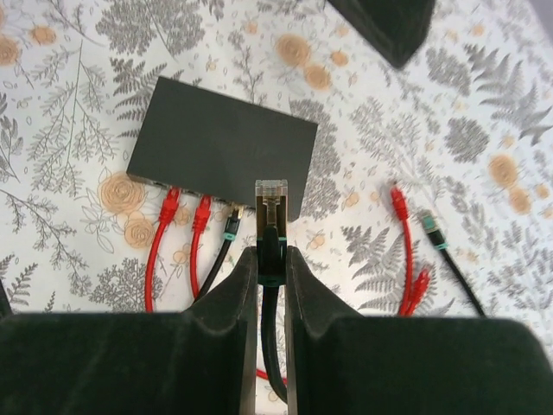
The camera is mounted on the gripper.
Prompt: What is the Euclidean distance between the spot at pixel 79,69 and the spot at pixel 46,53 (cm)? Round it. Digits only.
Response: 3

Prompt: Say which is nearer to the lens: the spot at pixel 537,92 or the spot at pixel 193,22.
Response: spot at pixel 193,22

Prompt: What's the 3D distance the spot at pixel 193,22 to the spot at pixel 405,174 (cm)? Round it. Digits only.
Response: 28

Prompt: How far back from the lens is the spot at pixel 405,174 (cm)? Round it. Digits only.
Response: 38

